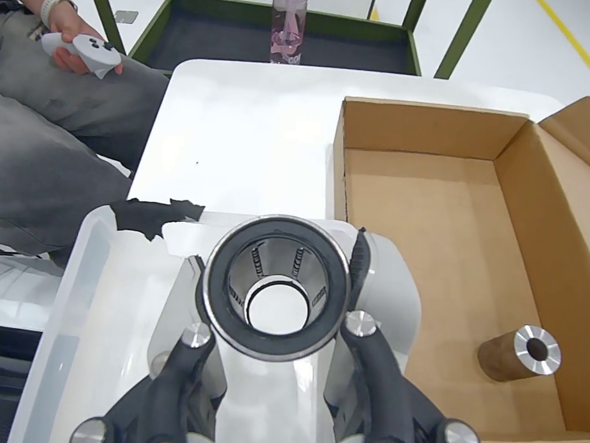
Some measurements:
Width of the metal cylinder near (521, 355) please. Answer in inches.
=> 1.5 inches
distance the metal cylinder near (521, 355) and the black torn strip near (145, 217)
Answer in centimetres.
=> Around 29.7 centimetres, point to point.
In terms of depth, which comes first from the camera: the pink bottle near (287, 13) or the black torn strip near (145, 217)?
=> The nearer one is the black torn strip.
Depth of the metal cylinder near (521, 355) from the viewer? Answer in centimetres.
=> Roughly 22.1 centimetres from the viewpoint.
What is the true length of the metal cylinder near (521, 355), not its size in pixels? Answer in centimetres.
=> 6.1 centimetres.
